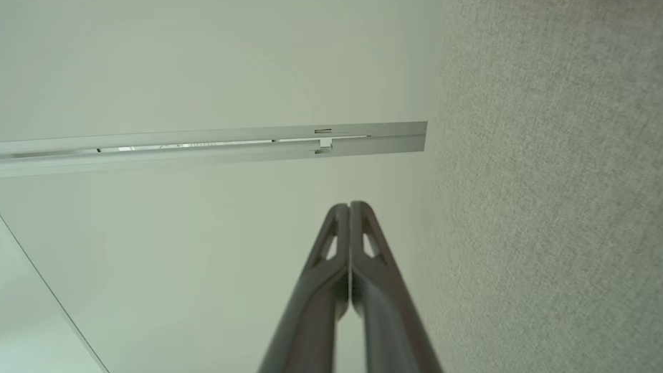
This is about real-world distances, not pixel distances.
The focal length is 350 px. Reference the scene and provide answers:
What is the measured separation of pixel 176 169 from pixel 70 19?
33.8 cm

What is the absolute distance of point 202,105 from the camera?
2.360 ft

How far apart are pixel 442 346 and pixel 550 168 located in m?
0.265

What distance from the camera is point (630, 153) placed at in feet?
0.446

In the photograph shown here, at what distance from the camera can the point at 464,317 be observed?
310 millimetres

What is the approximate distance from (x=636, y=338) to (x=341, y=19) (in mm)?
623

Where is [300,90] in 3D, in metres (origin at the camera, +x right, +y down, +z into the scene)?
(-0.061, -0.193, 0.707)

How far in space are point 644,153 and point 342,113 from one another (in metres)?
0.633

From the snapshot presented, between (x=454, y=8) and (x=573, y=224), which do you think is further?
(x=454, y=8)

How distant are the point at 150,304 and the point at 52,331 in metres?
0.350

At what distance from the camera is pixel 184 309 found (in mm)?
1055

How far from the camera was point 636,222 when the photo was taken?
0.443 ft

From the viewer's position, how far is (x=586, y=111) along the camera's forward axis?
0.157 meters

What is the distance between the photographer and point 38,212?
841mm

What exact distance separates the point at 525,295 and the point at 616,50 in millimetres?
144

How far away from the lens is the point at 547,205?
18.8cm

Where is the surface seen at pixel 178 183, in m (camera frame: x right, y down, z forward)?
(-0.353, -0.007, 0.817)

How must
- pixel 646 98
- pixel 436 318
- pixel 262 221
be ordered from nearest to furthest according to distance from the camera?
1. pixel 646 98
2. pixel 436 318
3. pixel 262 221

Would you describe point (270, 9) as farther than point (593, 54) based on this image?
Yes

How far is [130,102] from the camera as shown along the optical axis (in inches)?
28.01

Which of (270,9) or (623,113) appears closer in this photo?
(623,113)

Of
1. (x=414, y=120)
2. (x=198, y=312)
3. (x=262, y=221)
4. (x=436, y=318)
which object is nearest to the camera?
(x=436, y=318)

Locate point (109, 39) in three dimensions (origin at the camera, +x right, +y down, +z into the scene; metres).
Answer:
(-0.408, -0.271, 0.641)
